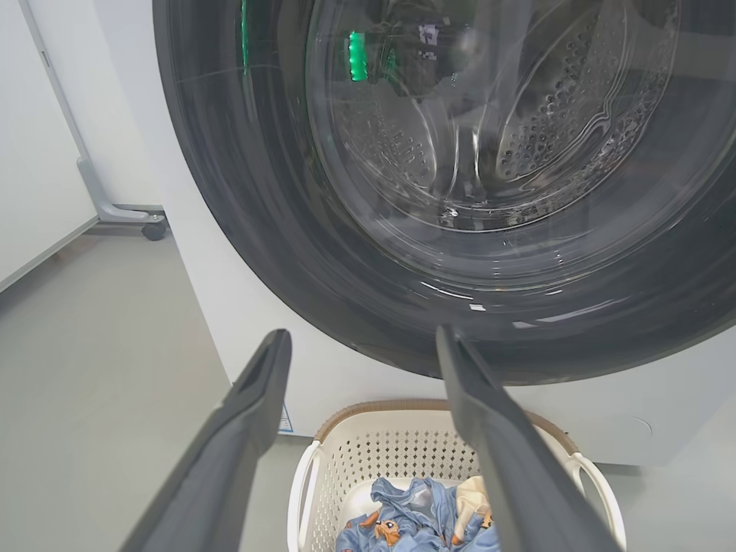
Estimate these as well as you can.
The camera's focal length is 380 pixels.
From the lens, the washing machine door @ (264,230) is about 30.3 cm away.
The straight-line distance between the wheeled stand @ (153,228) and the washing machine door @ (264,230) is 86.6 cm.
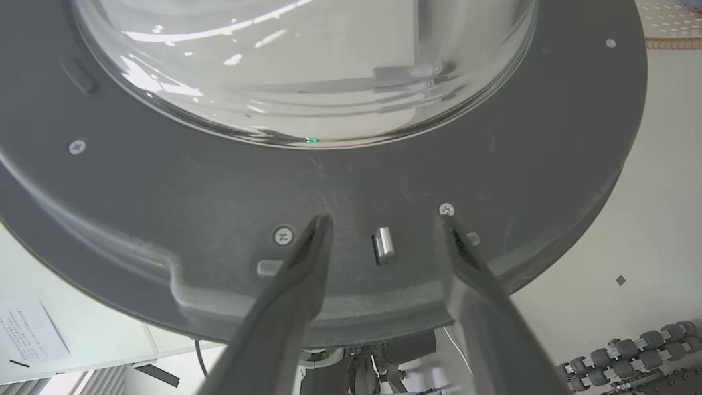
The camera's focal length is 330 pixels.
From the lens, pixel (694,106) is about 41.5 cm away.
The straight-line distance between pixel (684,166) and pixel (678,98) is 9.6 cm.
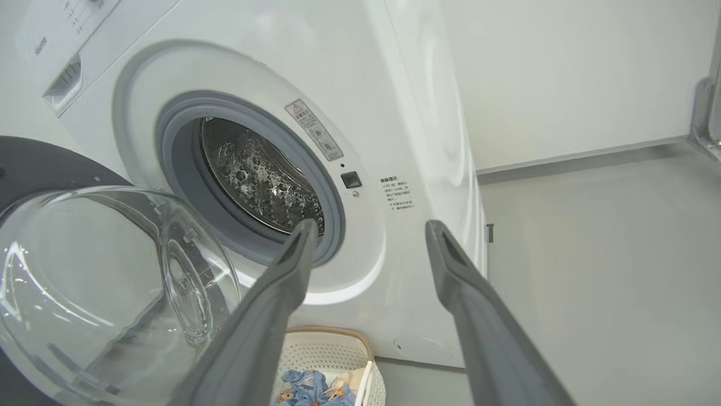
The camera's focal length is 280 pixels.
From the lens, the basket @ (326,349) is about 59.7 cm away.
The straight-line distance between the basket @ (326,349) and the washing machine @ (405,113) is 51.6 cm.
